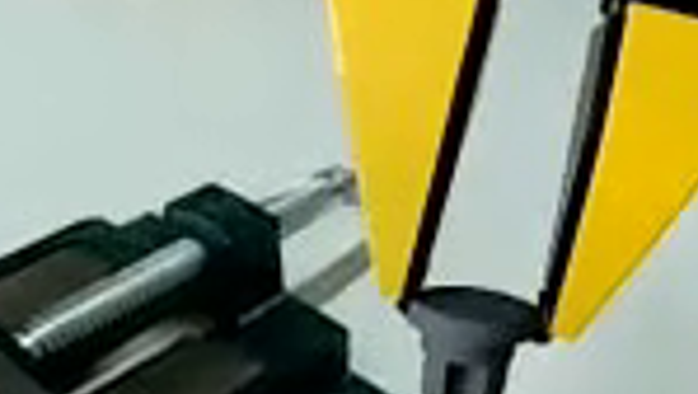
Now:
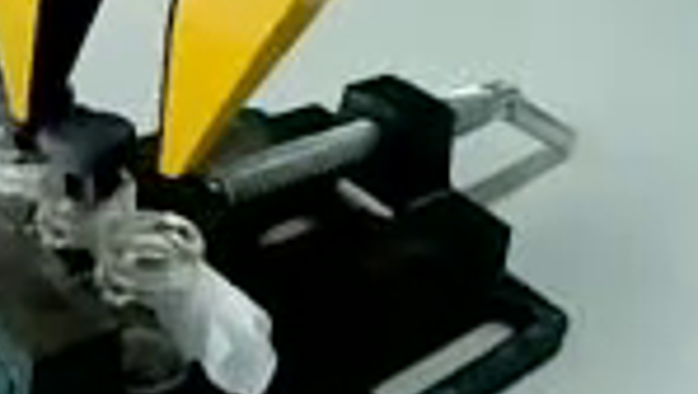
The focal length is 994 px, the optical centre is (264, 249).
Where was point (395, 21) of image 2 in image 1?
[251, 89]
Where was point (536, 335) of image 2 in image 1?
out of view
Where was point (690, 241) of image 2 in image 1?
hidden
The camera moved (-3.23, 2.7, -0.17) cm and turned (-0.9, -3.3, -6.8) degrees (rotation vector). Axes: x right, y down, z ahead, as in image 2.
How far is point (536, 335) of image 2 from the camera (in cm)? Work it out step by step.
Match in image 1: out of view, so can't triangulate
Depth ≈ 25.7 cm
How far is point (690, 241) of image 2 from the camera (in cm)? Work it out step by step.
Match in image 1: hidden, so can't triangulate
Depth ≈ 32.5 cm
